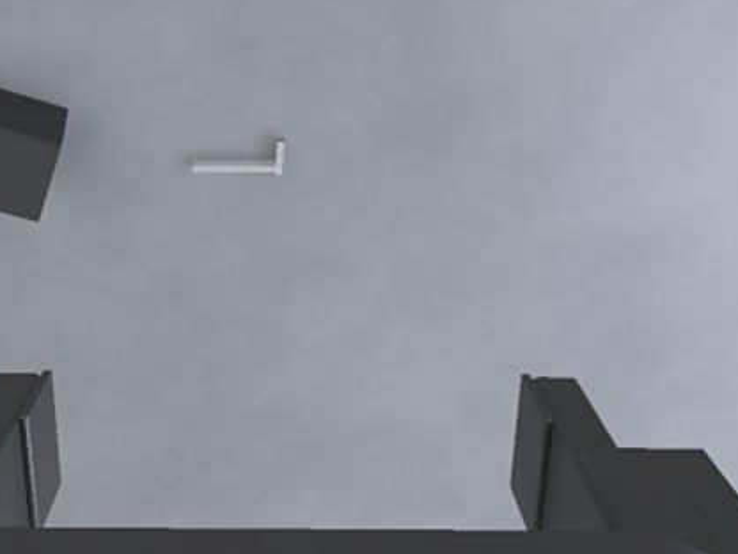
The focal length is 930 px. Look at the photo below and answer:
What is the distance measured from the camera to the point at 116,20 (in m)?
0.289

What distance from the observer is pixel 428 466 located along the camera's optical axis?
17.05 inches

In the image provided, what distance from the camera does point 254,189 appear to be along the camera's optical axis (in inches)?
13.14

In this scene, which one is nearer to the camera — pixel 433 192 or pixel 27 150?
pixel 27 150

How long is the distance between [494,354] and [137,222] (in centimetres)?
16.1

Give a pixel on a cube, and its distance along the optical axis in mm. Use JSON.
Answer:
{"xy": [7, 153], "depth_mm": 277}

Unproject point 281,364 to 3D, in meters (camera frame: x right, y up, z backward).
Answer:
(-0.036, -0.036, -0.383)

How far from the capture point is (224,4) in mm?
293

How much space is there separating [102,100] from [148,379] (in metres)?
0.122

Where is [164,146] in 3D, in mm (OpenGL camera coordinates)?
(-71, 45, -317)

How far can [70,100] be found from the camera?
0.301 metres

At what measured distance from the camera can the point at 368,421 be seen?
1.345 ft

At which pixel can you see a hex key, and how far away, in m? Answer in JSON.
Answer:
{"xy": [247, 166], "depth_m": 0.323}

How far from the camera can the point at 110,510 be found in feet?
1.352

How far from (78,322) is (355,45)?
0.149 m

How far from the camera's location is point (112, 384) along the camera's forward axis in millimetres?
372

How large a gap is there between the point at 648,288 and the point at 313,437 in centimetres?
15.5
